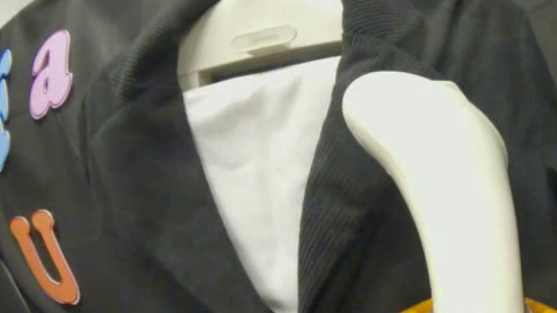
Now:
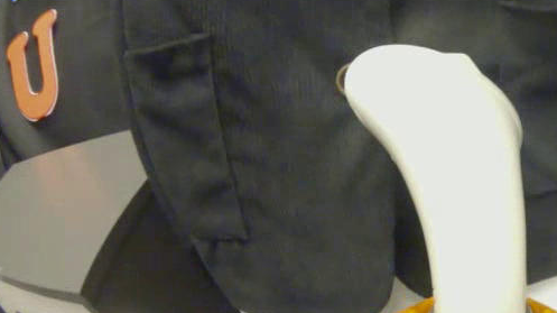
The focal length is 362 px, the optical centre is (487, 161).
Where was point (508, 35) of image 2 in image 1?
out of view
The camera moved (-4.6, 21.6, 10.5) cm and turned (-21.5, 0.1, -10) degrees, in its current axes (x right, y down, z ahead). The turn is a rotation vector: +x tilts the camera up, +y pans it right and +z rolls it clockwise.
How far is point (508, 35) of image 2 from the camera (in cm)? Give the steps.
In image 1: out of view, so can't triangulate
Depth by eye ≈ 19.0 cm
